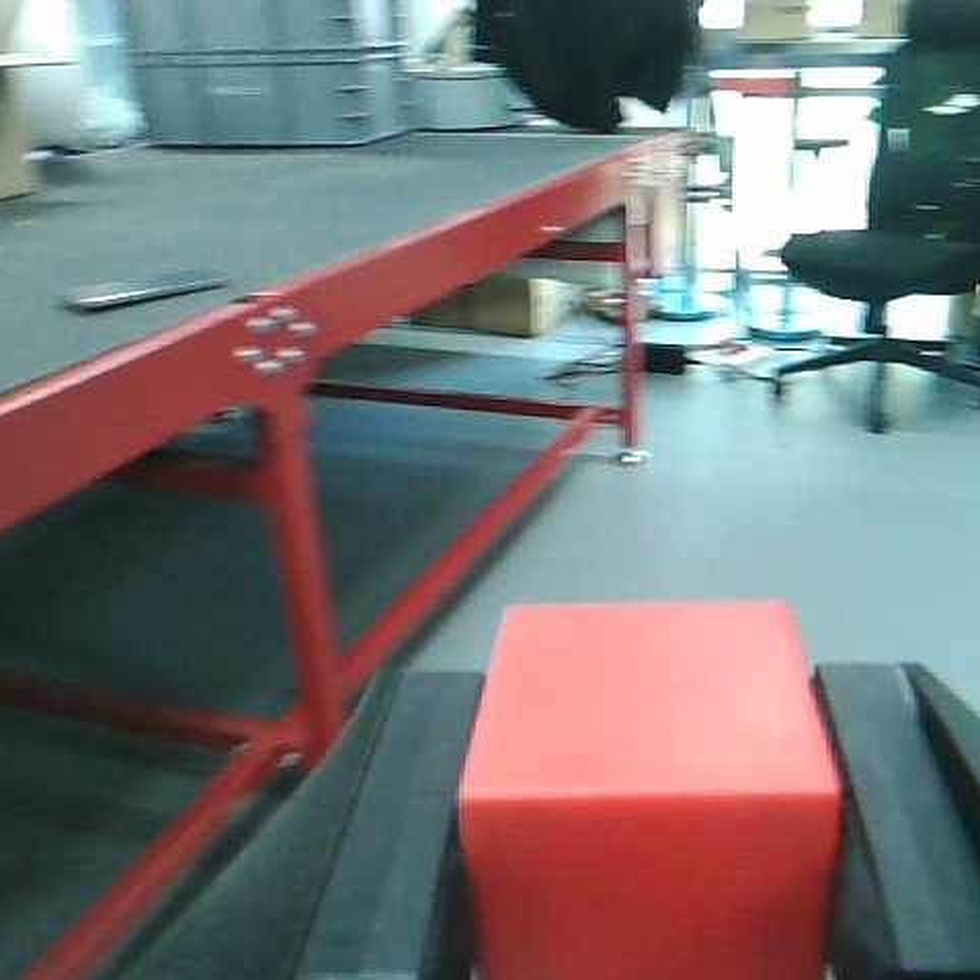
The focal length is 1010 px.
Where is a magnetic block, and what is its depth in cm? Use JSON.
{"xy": [652, 794], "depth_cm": 8.7}
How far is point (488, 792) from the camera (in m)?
0.088
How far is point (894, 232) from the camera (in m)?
2.937
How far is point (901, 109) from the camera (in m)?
2.905
